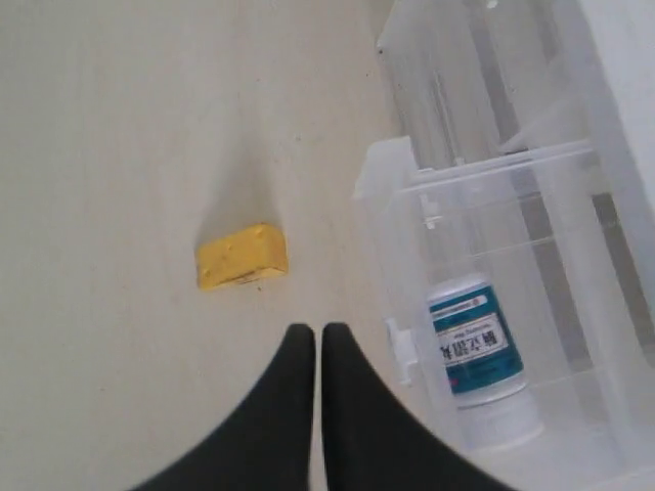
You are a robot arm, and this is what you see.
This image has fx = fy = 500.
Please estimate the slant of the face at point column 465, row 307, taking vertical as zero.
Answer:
Approx. 77 degrees
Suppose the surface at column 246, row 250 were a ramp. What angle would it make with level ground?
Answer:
Approx. 38 degrees
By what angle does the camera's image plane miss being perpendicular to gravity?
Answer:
Approx. 17 degrees
